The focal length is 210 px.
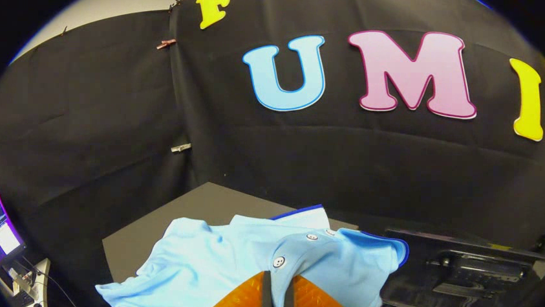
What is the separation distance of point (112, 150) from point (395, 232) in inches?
44.87

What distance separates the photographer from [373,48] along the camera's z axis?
53.9 centimetres

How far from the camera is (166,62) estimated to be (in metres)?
1.012

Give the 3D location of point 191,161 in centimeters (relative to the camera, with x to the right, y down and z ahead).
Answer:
(-46.6, 3.9, 115.5)

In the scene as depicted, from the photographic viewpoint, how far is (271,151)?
0.917 m

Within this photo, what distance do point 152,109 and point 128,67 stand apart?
33.6 cm

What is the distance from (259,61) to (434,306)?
0.984 meters

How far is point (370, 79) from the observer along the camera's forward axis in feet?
1.935

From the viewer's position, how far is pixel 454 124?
46.7 cm

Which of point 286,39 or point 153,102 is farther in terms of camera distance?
point 153,102

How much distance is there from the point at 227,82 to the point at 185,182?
66.3cm

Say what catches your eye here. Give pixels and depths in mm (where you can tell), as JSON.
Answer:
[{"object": "light blue polo shirt", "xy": [198, 265]}, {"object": "grey table", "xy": [204, 207], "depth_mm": 408}]

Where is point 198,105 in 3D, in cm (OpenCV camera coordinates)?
(-39.3, -30.8, 106.6)

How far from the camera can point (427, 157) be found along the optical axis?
55.8cm

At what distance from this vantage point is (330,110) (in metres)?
0.711

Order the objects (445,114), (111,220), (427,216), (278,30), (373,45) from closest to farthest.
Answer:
(445,114), (373,45), (427,216), (278,30), (111,220)

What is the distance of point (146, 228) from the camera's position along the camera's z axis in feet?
1.215

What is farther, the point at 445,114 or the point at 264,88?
the point at 264,88
